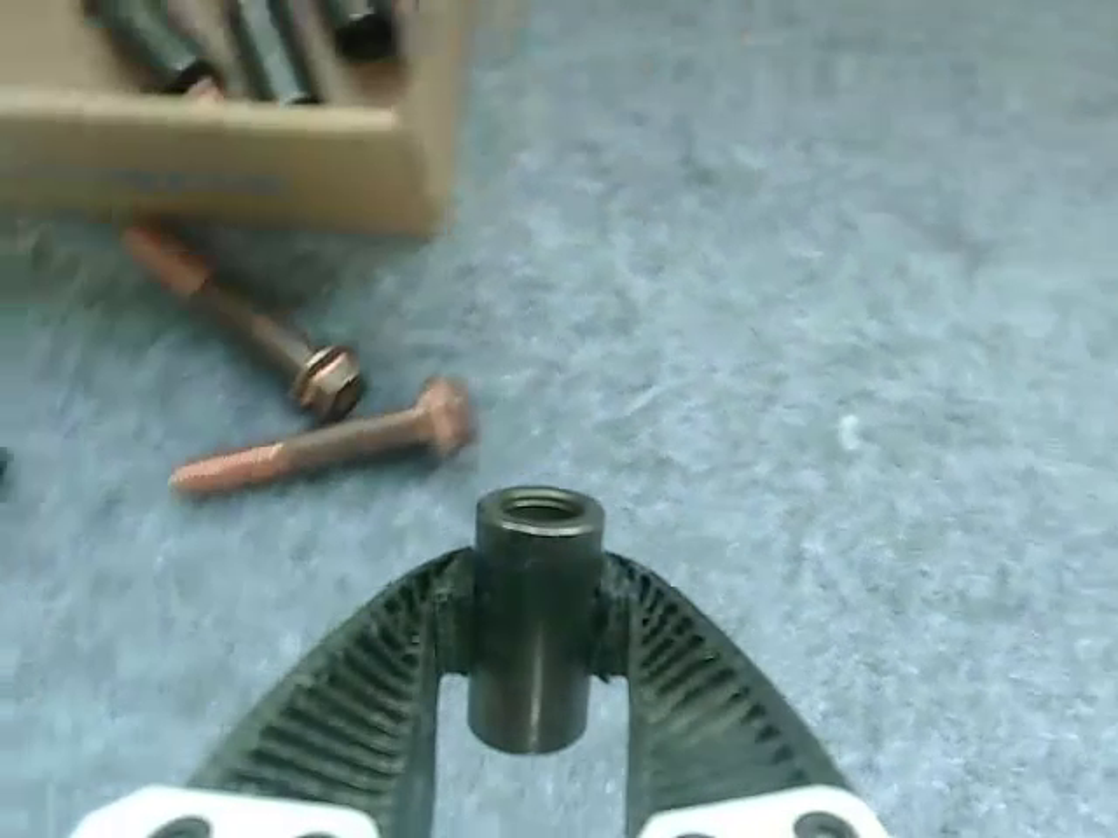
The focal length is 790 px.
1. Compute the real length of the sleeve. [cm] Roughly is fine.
4
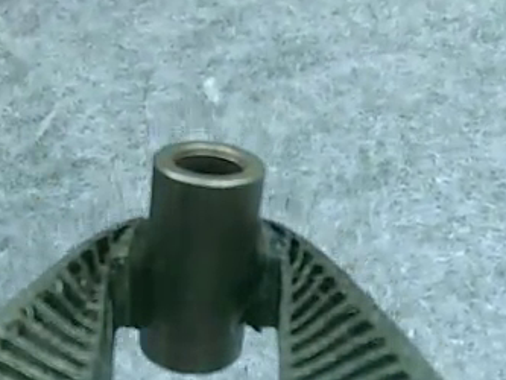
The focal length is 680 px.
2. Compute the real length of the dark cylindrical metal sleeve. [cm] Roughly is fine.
4
